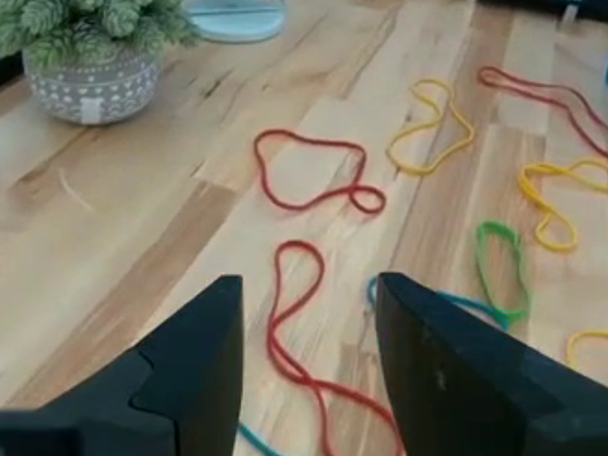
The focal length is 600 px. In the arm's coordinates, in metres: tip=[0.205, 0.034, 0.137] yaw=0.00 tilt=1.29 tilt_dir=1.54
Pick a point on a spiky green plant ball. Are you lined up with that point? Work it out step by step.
Spiky green plant ball: at (78, 2)
Where the gripper would land if lowered vertically: below the picture
Error right in the picture ≈ -0.116 m
Error up in the picture ≈ 0.278 m
Picture right, in the arm's axes = (cos(yaw), sin(yaw)) = (cos(0.00), sin(0.00)) = (1.000, 0.000)
Picture up, in the arm's axes = (-sin(yaw), cos(yaw)) = (0.000, 1.000)
Move = error right * picture right + error up * picture up = -0.116 * (1.000, 0.000) + 0.278 * (0.000, 1.000) = (-0.116, 0.278) m
New position = tip + move = (0.205, 0.034) + (-0.116, 0.278) = (0.089, 0.312) m
Length of the move = sqrt((-0.116)^2 + 0.278^2) = 0.301 m
Lined up (within 0.02 m)? 0.301 >= 0.02, so no
